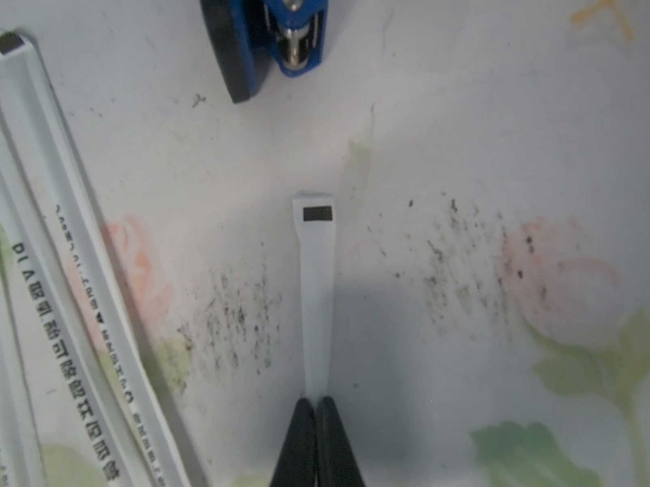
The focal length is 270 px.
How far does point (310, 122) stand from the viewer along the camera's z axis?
0.337 ft

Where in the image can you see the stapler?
(265, 41)

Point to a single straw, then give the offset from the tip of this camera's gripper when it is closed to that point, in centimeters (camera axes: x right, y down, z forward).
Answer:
(318, 295), offset (0.3, -3.6, 0.6)

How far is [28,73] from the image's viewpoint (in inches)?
4.25

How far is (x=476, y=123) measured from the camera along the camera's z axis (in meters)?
0.102

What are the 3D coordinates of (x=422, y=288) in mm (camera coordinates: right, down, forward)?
(34, 15, 99)

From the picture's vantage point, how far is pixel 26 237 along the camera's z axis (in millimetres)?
103

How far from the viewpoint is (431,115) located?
102mm

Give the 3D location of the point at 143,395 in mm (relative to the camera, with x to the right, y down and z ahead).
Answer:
(-69, 54, 98)

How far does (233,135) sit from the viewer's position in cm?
10.4

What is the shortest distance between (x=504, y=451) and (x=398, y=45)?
0.137 metres

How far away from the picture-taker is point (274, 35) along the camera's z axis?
8.8cm

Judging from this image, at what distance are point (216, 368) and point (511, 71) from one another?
145mm

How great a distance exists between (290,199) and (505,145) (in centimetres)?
7.7

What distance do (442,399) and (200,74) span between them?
0.471 ft

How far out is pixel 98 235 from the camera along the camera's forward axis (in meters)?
0.102
